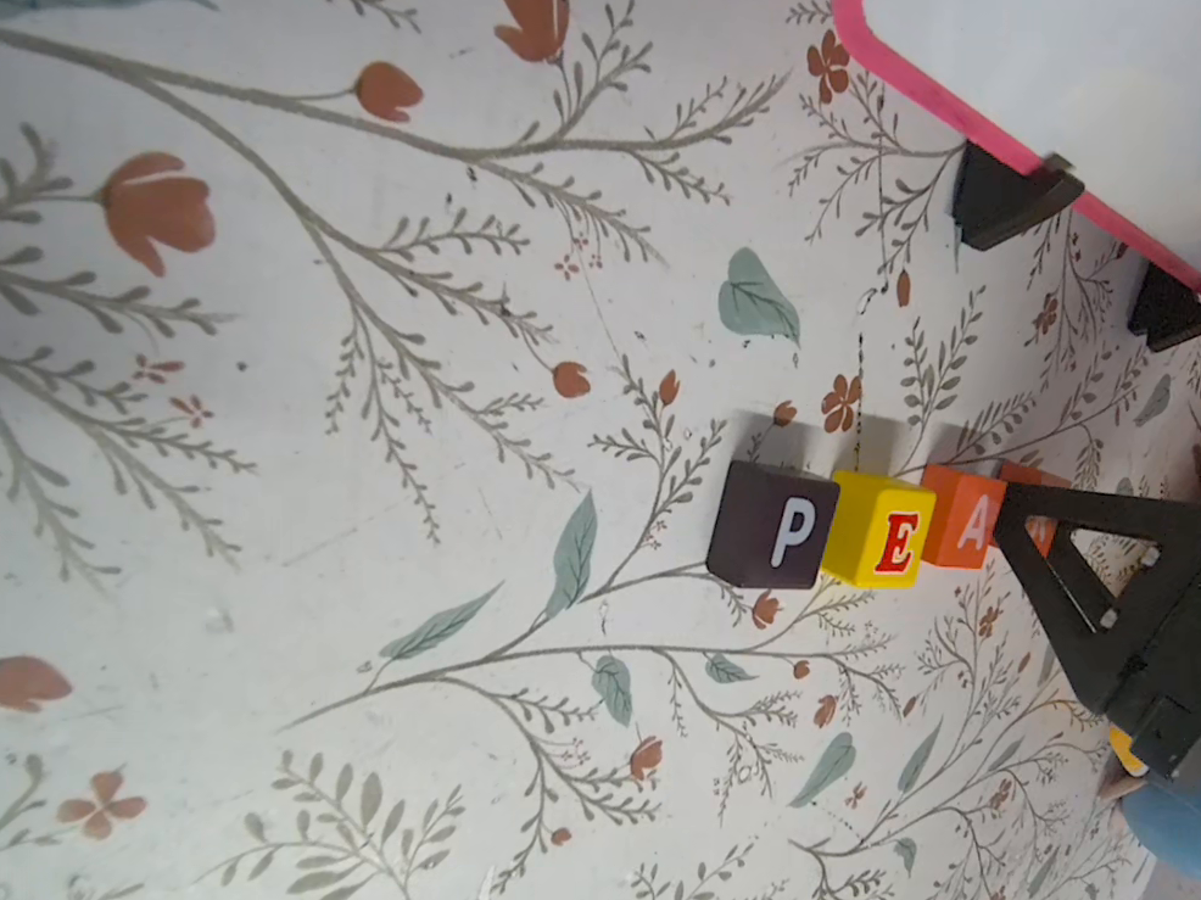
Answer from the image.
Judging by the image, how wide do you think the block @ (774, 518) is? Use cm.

Just about 3.1 cm.

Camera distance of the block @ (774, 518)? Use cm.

It's 20.9 cm away.

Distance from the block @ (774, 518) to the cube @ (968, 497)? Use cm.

My estimate is 8.5 cm.

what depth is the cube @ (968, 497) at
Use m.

I'd estimate 0.259 m.

